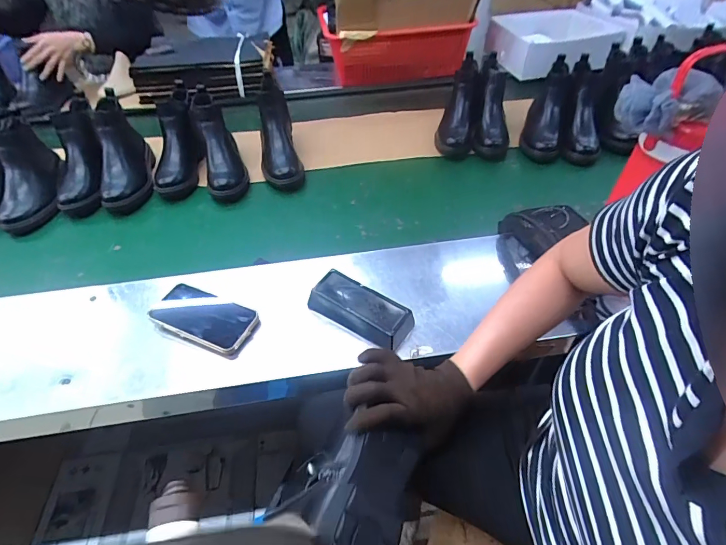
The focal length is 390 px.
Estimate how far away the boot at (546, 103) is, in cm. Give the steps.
Edge pixels: (557, 55), (542, 163)
Physical size across the view: about 28.2 cm
Apparent size = sqrt((557 - 542)^2 + (163 - 55)^2) = 109 px
Depth = focal length * physical size / apparent size = 390 * 28.2 / 109 = 100.9 cm
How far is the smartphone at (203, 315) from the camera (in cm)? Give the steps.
Edge pixels: (156, 303), (246, 340)
Physical size across the view: about 14.8 cm
Apparent size = sqrt((246 - 156)^2 + (340 - 303)^2) = 97 px
Depth = focal length * physical size / apparent size = 390 * 14.8 / 97 = 59.5 cm
